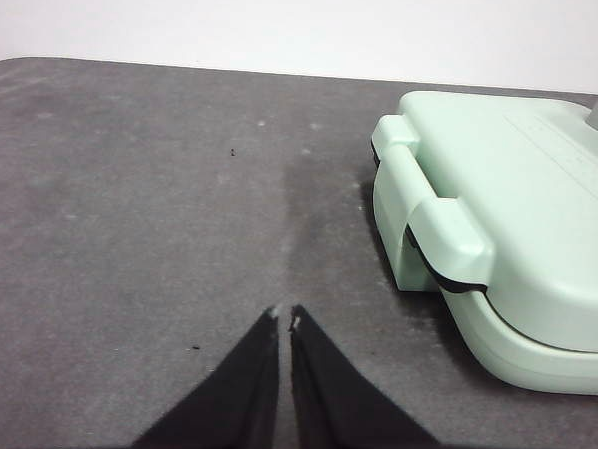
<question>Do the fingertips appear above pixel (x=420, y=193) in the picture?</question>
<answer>no</answer>
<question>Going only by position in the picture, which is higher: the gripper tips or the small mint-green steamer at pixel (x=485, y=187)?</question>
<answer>the small mint-green steamer at pixel (x=485, y=187)</answer>
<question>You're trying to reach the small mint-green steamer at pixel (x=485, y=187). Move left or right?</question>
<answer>right</answer>
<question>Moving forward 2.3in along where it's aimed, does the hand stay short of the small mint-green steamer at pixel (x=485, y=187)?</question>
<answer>yes</answer>
